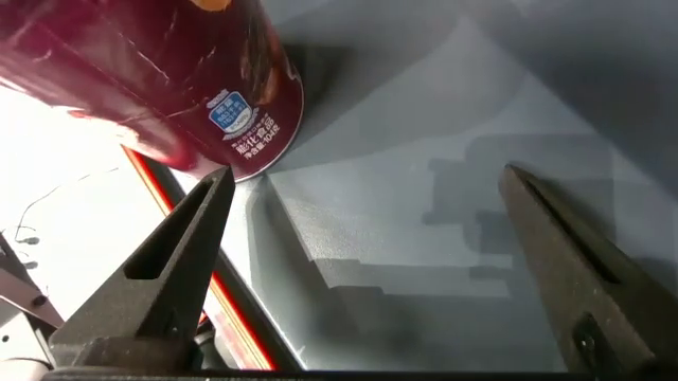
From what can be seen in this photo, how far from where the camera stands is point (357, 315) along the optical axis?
12.0 cm

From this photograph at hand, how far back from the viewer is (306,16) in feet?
0.480

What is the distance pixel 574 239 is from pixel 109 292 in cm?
10.9

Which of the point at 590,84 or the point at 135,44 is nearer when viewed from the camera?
the point at 135,44

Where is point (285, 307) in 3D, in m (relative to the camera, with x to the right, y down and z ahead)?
(-0.019, 0.041, 0.126)

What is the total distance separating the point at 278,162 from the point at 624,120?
0.124 meters

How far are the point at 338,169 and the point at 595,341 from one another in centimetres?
8.7

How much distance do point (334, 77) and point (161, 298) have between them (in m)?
0.100

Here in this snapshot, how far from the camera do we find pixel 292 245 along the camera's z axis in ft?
0.423

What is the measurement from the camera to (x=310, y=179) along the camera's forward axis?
131 mm

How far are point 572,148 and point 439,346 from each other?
0.269ft

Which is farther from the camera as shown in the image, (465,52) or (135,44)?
(465,52)

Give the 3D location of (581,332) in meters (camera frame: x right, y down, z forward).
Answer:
(0.055, 0.032, 0.079)

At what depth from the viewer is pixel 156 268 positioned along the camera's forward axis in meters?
0.085

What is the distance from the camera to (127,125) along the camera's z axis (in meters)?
0.086

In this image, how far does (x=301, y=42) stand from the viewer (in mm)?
144

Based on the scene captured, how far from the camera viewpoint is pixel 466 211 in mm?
121

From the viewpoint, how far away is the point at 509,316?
113mm

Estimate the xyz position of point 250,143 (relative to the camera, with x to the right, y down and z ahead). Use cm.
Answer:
(-2.9, -1.7, 11.6)

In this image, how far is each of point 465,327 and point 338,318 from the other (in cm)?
4.2
